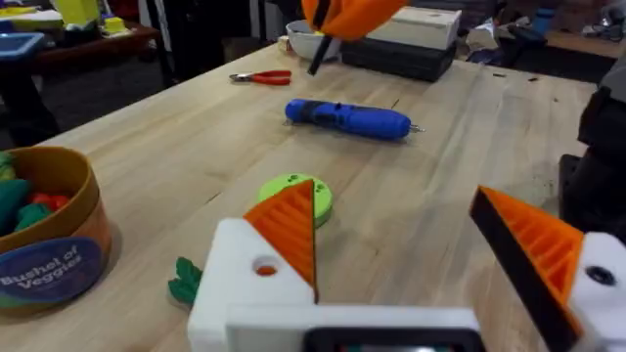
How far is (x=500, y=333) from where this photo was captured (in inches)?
12.15

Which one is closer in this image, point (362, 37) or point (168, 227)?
point (168, 227)

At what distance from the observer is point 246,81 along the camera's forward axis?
0.764 meters

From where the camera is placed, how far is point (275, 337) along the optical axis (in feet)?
0.332

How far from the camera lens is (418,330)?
102 mm

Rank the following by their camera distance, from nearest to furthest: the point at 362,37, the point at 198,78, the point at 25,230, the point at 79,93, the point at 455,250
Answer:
the point at 25,230 < the point at 455,250 < the point at 198,78 < the point at 362,37 < the point at 79,93

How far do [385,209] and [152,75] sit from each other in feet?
11.155

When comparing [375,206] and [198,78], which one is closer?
[375,206]

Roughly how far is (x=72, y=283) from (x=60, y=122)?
2736 mm

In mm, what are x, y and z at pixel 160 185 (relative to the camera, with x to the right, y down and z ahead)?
(-196, 7, 467)

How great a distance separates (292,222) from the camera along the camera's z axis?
0.159 meters

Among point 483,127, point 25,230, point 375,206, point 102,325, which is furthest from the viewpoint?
point 483,127

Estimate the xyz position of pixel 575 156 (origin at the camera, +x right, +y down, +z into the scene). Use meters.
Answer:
(0.395, -0.034, 0.530)

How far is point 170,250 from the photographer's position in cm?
37.7

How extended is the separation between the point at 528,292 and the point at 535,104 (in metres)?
0.686

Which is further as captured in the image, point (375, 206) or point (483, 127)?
point (483, 127)

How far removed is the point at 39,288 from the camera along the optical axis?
0.294 metres

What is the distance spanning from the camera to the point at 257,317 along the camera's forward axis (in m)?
0.102

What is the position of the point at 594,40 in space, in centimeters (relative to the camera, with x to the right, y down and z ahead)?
(119.0, -58.3, 149.3)

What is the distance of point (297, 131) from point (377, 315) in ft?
1.654

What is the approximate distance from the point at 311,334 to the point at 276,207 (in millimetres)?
75

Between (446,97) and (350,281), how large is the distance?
0.516 meters

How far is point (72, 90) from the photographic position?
2986mm
